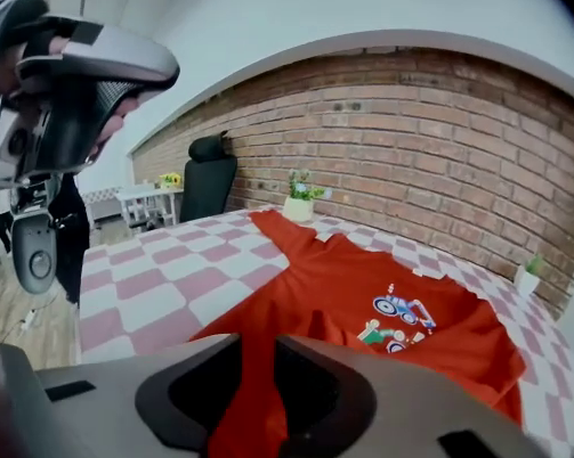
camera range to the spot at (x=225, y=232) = 0.460 m
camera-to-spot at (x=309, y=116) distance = 0.698 m
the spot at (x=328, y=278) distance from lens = 0.292 m
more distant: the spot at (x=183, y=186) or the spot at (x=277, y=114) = the spot at (x=183, y=186)
